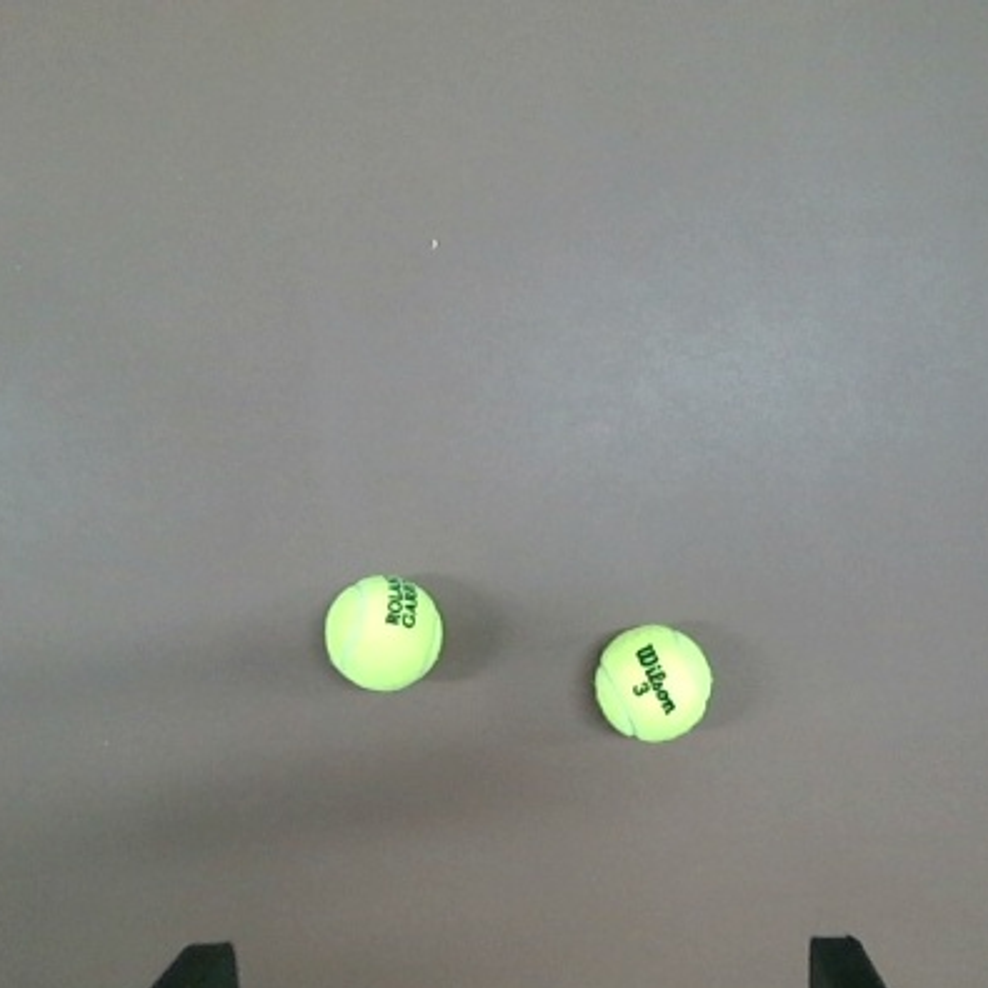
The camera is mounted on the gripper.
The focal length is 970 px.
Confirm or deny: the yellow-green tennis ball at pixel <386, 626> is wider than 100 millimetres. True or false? False
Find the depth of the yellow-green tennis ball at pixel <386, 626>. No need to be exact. 539 millimetres
